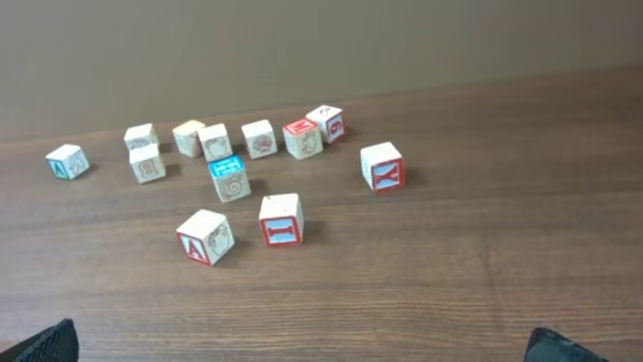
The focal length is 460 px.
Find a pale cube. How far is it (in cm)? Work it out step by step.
Pixel: (258, 130)
Edges: (255, 122), (265, 156)
Size in pixels = √((265 − 255)² + (156 − 122)²) = 35 px
Real size ≈ 3.9 cm
Depth = focal length × real size / size in pixels = 460 × 3.9 / 35 = 51.3 cm
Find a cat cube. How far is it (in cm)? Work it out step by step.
Pixel: (69, 163)
Edges: (52, 170), (83, 154)
Size in pixels = √((83 − 52)² + (170 − 154)²) = 35 px
Real size ≈ 4.0 cm
Depth = focal length × real size / size in pixels = 460 × 4.0 / 35 = 52.6 cm
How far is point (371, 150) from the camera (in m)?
0.415
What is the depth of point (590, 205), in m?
0.347
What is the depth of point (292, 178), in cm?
45.7
